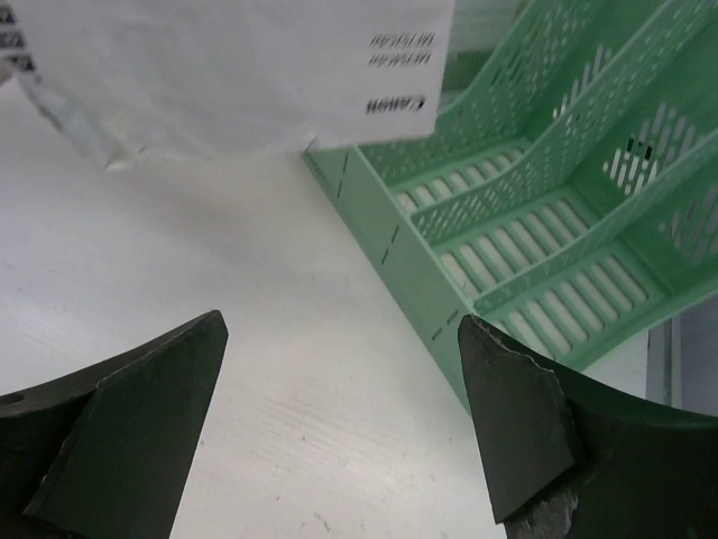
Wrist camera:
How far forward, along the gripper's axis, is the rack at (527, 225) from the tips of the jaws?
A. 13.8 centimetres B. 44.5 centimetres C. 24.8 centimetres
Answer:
C
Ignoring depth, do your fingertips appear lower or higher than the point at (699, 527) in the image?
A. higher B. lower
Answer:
A
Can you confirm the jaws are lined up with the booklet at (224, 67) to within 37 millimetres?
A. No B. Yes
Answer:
A
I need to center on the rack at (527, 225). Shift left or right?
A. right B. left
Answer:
A
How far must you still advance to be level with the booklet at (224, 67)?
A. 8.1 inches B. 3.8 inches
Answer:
B
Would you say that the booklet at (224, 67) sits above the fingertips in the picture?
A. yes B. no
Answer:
A
